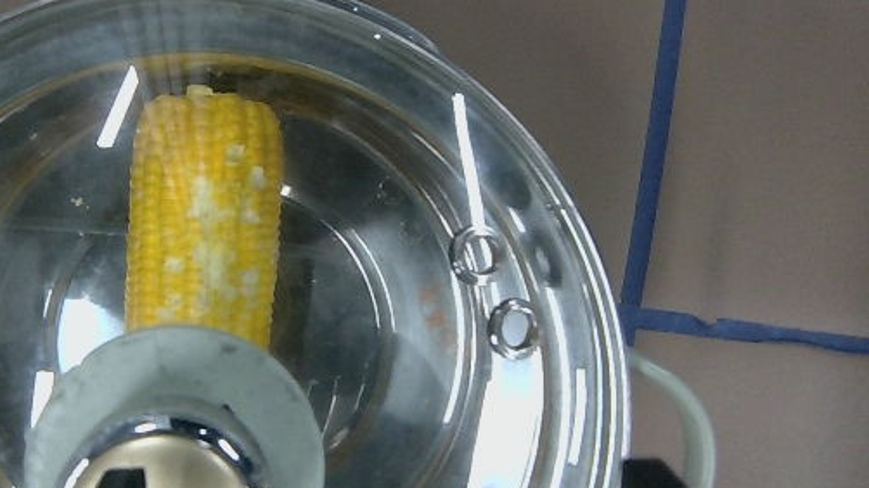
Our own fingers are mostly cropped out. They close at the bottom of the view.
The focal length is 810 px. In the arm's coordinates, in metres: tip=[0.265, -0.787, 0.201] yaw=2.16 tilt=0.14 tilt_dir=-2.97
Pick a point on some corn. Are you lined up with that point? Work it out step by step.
Corn: pixel (208, 149)
Where the gripper would land: (327, 342)
Gap right in the image ≈ -0.040 m
Gap up in the image ≈ 0.074 m
Image right, in the arm's axes = (cos(yaw), sin(yaw)) = (cos(2.16), sin(2.16)) = (-0.556, 0.831)
Image up, in the arm's axes = (-sin(yaw), cos(yaw)) = (-0.831, -0.556)
Move = gap right * image right + gap up * image up = -0.040 * (-0.556, 0.831) + 0.074 * (-0.831, -0.556) = (-0.039, -0.074) m
New position = tip + move = (0.265, -0.787) + (-0.039, -0.074) = (0.226, -0.861) m
Distance to move = sqrt((-0.039)^2 + (-0.074)^2) = 0.084 m
Lined up (within 0.02 m)? 0.084 >= 0.02, so no
